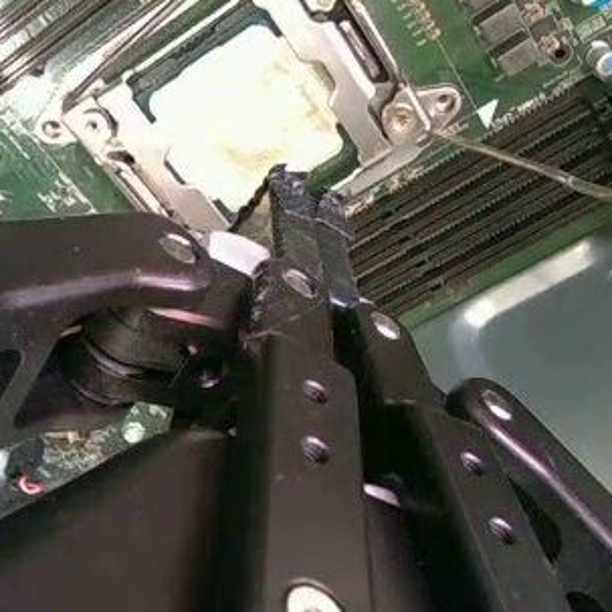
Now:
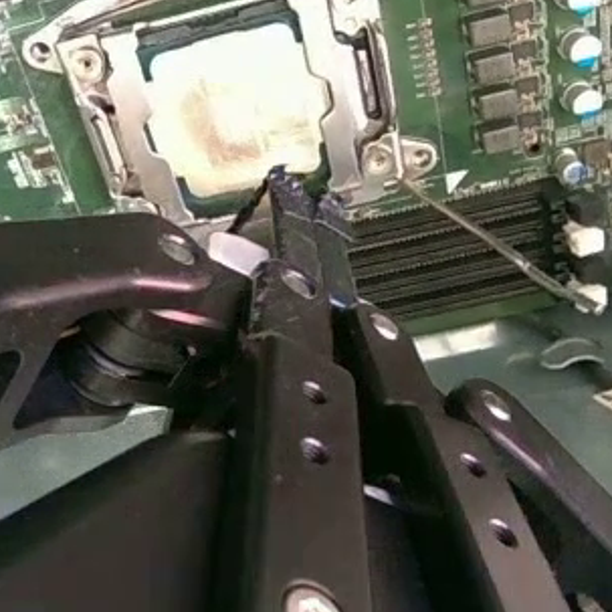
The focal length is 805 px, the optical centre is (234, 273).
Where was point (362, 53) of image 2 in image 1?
[345, 24]
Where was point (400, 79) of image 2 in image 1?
[395, 34]
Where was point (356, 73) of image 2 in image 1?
[346, 45]
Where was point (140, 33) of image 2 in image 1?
[131, 80]
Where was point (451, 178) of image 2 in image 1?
[484, 112]
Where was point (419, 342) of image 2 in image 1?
[512, 283]
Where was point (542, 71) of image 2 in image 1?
out of view
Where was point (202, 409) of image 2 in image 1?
on the gripper
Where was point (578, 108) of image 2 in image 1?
out of view
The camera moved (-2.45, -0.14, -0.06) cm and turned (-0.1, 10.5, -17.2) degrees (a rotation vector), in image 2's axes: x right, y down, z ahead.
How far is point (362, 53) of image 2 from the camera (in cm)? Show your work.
In image 1: (345, 24)
Lens distortion: small
Without the rotation = (345, 24) rotated by (0.1, -10.5, 17.2) degrees = (267, 48)
Shift in x = 267 − 362 = -95 px
Pixels from centre = 267 − 234 = 33 px
Depth = (focal length × move right − pixels from centre × move ahead) / shift = (805 × (-2.45) − 33 × (-0.06)) / (-95) = (-1972.25 − (-1.98)) / (-95) = -1970.27 / (-95) = 20.7 cm
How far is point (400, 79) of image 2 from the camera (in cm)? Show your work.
In image 1: (395, 34)
Lens distortion: small
Without the rotation = (395, 34) rotated by (0.1, -10.5, 17.2) degrees = (309, 74)
Shift in x = 309 − 400 = -91 px
Pixels from centre = 309 − 234 = 75 px
Depth = (focal length × move right − pixels from centre × move ahead) / shift = (805 × (-2.45) − 75 × (-0.06)) / (-91) = (-1972.25 − (-4.5)) / (-91) = -1967.75 / (-91) = 21.6 cm
